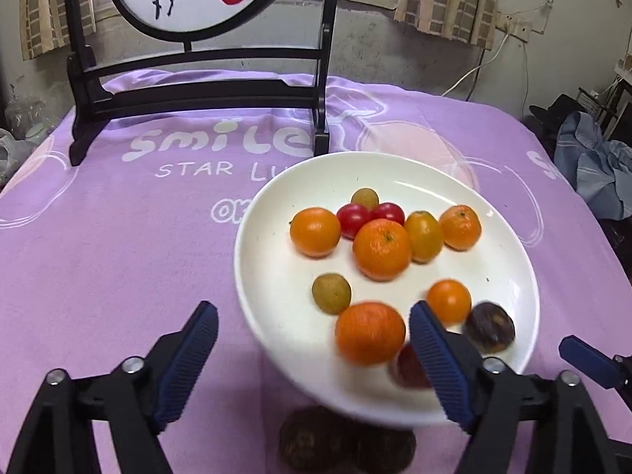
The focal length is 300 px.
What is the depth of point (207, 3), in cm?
24.4
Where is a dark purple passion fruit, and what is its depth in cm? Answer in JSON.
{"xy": [489, 328], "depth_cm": 17.7}
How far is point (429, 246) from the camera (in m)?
0.225
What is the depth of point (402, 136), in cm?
36.5
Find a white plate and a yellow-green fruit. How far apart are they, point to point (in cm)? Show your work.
White plate: at (269, 298), depth ≈ 19.8 cm
Yellow-green fruit: at (330, 294), depth ≈ 19.5 cm
Gap in the image plane ≈ 4.2 cm
Depth gap = 19.8 - 19.5 = 0.3 cm
Distance = sqrt(gap in the image plane^2 + depth gap^2) = sqrt(4.2^2 + 0.3^2) = 4.2 cm
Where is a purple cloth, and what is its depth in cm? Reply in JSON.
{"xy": [101, 250], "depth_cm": 21.8}
